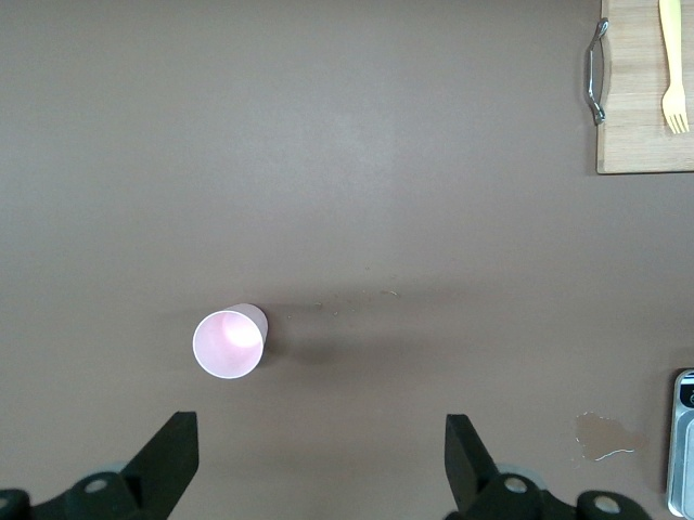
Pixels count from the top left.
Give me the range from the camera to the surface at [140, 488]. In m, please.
approximately 0.112 m
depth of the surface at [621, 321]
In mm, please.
approximately 545 mm
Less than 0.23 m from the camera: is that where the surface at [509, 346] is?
no
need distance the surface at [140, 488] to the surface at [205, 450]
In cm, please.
approximately 50.7 cm
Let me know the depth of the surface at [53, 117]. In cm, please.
approximately 50.4 cm
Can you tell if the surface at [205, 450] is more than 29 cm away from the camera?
yes
